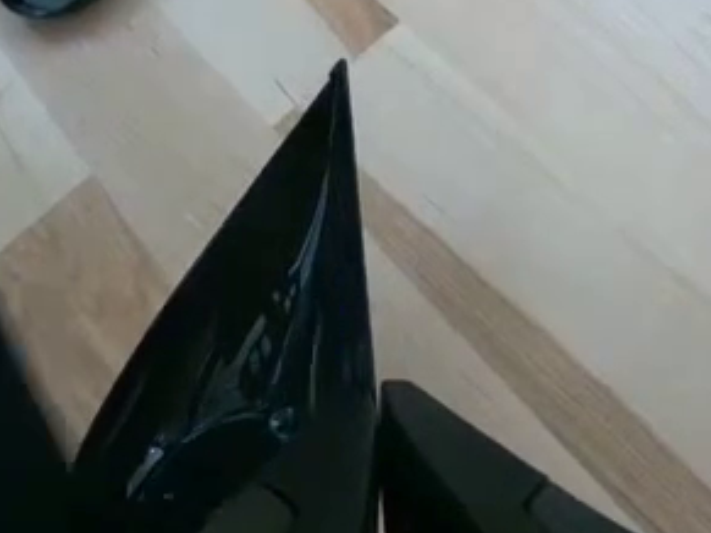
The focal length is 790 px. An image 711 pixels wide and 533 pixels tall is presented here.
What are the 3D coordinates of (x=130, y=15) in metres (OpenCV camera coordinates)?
(-0.066, -0.073, 0.230)

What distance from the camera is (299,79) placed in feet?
0.68

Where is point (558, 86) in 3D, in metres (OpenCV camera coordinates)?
(0.048, -0.042, 0.191)

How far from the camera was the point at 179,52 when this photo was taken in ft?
0.72

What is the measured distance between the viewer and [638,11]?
19.3 centimetres

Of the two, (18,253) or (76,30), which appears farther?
(76,30)

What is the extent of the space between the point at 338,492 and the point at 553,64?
0.15 meters

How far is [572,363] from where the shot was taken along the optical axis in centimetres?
16.7

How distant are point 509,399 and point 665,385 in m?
0.03

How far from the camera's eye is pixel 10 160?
0.22m

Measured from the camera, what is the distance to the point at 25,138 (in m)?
0.22

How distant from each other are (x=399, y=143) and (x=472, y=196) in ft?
0.08

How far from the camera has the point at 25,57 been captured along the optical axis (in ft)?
0.77

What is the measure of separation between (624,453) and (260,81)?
128mm

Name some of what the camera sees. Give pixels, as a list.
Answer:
- glossy black pointed plate (240, 326)

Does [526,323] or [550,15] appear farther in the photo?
[550,15]

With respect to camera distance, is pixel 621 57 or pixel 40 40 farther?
pixel 40 40

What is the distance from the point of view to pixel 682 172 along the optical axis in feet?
0.58
